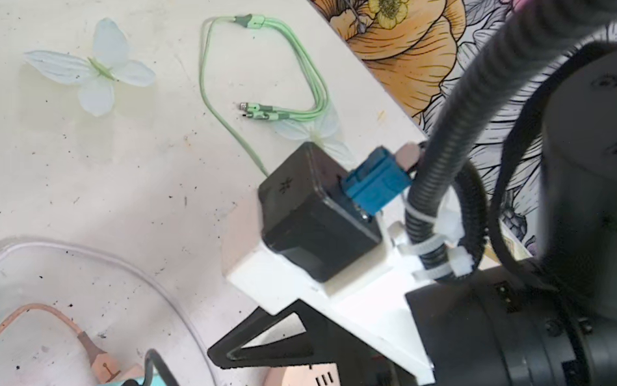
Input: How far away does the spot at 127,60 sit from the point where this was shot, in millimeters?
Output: About 415 mm
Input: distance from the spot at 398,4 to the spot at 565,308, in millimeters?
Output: About 556 mm
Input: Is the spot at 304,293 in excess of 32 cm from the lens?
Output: Nope
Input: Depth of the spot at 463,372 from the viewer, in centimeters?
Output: About 18.6 cm
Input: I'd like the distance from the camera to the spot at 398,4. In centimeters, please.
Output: About 66.7 cm
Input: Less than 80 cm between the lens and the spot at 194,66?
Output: Yep
